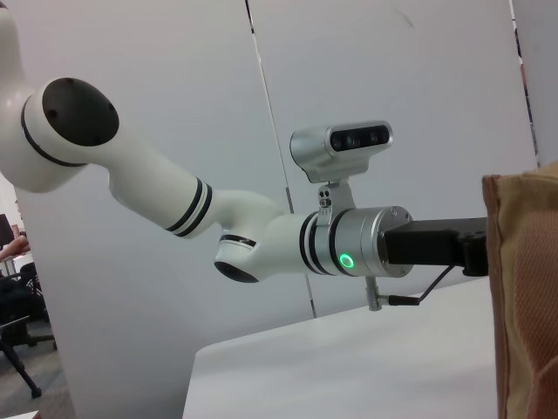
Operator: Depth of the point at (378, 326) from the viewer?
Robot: around 0.745 metres
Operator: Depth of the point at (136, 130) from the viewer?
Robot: around 0.799 metres
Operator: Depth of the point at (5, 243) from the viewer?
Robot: around 3.826 metres
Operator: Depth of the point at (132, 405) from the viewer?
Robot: around 0.847 metres
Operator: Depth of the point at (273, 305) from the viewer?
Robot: around 0.854 metres
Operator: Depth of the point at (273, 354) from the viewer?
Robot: around 0.725 metres
